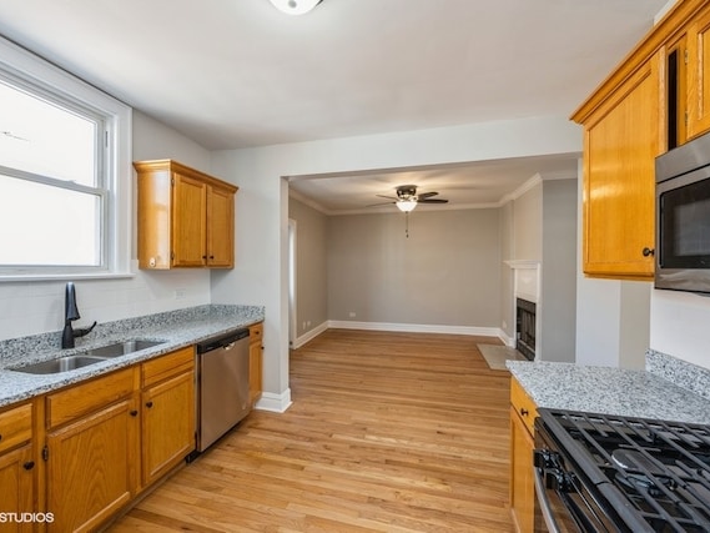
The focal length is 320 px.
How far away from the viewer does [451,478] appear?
2.24 meters

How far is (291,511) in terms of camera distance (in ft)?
6.28

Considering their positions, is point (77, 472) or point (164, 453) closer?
point (77, 472)

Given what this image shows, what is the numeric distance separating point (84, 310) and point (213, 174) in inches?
72.6

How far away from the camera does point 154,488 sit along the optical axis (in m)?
2.05

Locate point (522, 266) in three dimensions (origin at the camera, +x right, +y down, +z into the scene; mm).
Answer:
(2616, -2, 5132)

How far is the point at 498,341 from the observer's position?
606 centimetres

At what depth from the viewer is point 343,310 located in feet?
23.5

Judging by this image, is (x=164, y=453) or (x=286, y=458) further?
(x=286, y=458)

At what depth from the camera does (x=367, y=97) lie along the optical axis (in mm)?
2369

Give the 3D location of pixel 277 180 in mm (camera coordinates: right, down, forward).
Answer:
(-793, -875, 3232)

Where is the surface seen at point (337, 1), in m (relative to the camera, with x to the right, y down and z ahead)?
(-0.09, -1.24, 1.50)

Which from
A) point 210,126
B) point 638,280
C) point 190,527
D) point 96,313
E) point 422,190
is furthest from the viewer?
point 422,190

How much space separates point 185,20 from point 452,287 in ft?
19.8

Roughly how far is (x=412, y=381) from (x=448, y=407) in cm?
78

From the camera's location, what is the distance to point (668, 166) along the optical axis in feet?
3.67

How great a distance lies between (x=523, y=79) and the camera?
2153 millimetres

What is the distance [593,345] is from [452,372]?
70.3 inches

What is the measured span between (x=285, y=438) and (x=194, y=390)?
0.90 meters

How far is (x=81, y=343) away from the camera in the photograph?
2.09 m

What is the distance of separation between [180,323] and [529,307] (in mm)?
4710

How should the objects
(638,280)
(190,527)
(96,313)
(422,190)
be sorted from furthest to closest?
(422,190) → (96,313) → (190,527) → (638,280)

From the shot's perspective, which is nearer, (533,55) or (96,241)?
(533,55)
